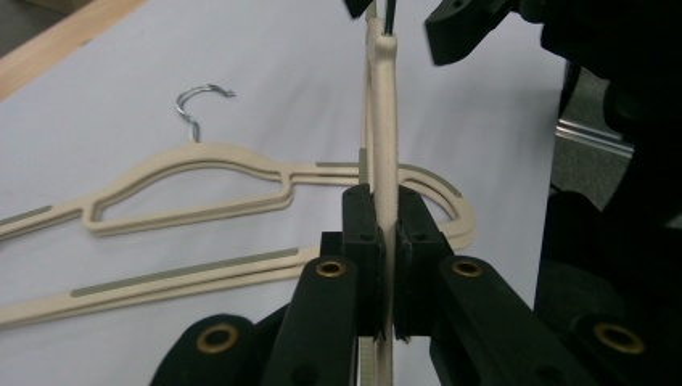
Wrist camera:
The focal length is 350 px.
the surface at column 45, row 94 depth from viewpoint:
34.0 centimetres
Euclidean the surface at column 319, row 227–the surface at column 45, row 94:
30.9 centimetres
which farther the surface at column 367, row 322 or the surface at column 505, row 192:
the surface at column 505, row 192
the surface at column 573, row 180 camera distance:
107.8 centimetres
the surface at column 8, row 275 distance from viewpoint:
24.0 centimetres
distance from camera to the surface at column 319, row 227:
26.6 centimetres
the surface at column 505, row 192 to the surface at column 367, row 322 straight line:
24.6 centimetres
